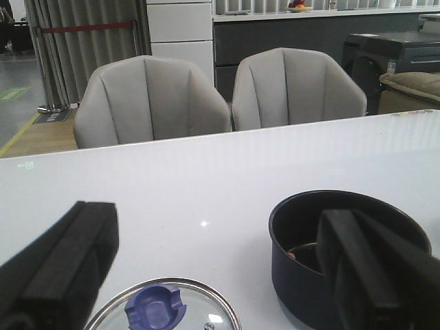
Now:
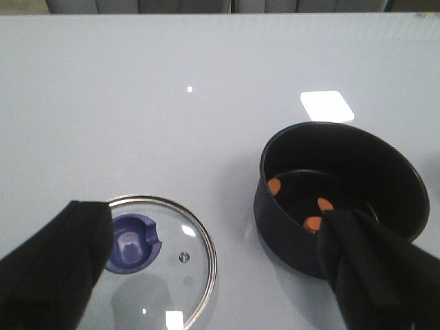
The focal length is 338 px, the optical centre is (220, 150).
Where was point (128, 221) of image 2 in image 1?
[153, 291]
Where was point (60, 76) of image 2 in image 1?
[89, 193]
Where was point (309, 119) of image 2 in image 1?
hidden
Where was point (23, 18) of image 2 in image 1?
[58, 155]
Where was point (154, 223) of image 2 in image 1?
[178, 290]
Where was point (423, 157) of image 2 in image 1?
[428, 222]
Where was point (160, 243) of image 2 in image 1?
[184, 306]
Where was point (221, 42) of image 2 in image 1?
[226, 153]
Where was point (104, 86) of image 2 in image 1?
[127, 196]
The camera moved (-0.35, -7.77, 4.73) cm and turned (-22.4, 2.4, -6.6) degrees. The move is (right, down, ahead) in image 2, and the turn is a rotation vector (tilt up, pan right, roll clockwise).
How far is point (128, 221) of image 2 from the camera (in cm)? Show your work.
Same point in image 1: (153, 291)
Lens distortion: small
Without the rotation = (153, 291) rotated by (22.4, -2.4, 6.6) degrees = (136, 144)
Parallax in y = 144 - 221 = -77 px
Pixels from centre = 144 - 150 = -6 px
Depth = (focal length * move down - pixels from centre * move ahead) / parallax = (338 * (-7.77) - (-6) * 4.73) / (-77) = (-2626.26 - (-28.38)) / (-77) = -2597.88 / (-77) = 33.7 cm
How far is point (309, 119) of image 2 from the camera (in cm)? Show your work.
Same point in image 1: hidden, so can't triangulate
Estimated depth ~ 55.2 cm
